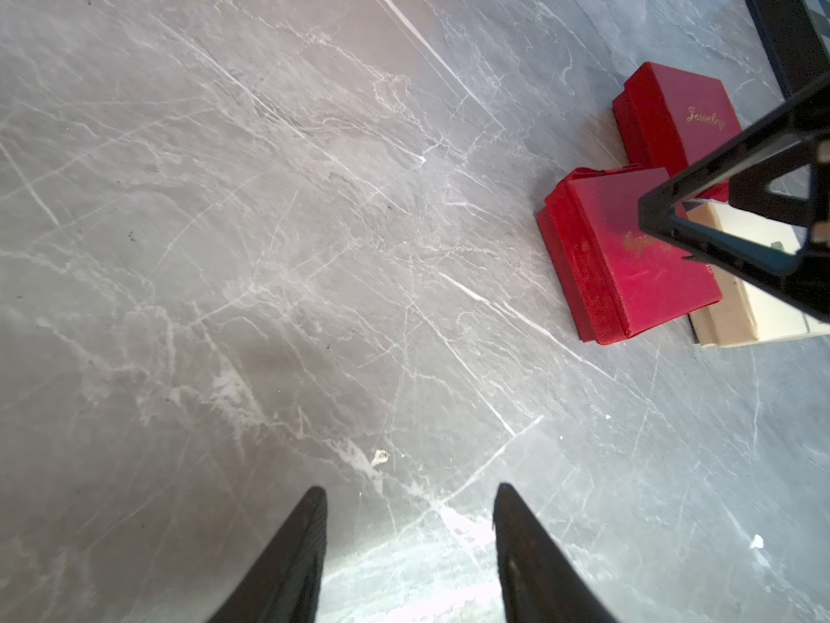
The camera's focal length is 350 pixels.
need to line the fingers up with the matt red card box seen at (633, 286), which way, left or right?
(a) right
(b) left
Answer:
(a)
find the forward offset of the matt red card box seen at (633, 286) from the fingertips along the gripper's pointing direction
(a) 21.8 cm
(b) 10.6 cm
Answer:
(b)
